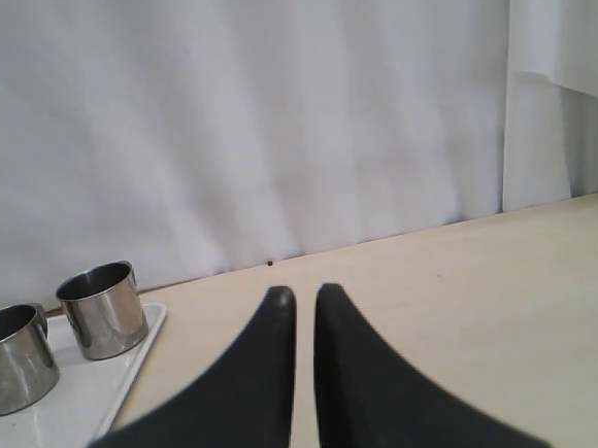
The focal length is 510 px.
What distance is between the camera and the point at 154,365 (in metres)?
0.56

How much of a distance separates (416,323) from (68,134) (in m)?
0.48

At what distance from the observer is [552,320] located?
510 mm

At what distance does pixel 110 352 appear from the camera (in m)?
0.59

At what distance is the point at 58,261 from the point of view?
70.0 cm

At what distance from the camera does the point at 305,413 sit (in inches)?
17.60

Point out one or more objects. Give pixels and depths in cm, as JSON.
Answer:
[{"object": "tray", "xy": [53, 412], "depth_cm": 51.4}]

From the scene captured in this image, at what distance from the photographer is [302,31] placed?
0.63 metres

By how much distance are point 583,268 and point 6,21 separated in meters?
0.72

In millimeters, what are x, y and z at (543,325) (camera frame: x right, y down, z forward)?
(237, 98, 505)

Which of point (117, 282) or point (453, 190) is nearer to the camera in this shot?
point (117, 282)

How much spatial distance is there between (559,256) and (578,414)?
26.9cm

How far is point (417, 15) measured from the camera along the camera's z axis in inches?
25.19

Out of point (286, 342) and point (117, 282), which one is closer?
point (286, 342)

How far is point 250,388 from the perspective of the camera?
0.238ft

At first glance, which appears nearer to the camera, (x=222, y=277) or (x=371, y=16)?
(x=371, y=16)

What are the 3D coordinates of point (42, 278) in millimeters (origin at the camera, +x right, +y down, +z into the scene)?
(-356, 76, 706)

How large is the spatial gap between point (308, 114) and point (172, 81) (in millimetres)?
179
